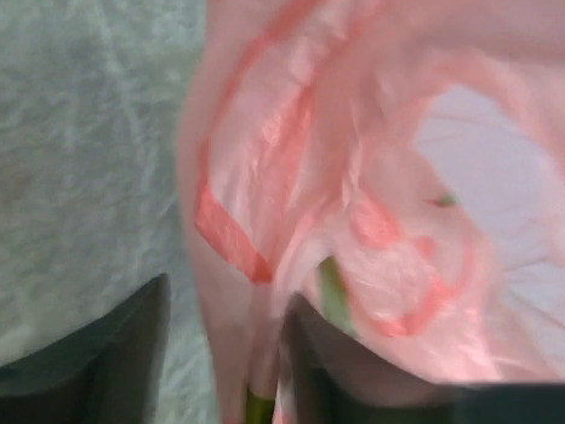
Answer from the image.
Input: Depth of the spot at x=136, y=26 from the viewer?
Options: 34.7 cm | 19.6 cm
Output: 34.7 cm
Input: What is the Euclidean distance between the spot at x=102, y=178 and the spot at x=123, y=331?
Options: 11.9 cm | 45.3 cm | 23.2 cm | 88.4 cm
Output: 23.2 cm
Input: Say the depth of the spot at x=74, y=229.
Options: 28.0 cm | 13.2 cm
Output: 28.0 cm
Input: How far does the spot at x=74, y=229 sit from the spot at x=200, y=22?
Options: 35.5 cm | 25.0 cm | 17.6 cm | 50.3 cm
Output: 25.0 cm
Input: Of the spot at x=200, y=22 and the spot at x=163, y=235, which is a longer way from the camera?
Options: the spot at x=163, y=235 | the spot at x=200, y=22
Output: the spot at x=200, y=22
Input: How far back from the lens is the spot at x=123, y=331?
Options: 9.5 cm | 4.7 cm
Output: 9.5 cm
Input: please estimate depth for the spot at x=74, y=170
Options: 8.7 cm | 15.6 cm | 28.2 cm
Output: 28.2 cm
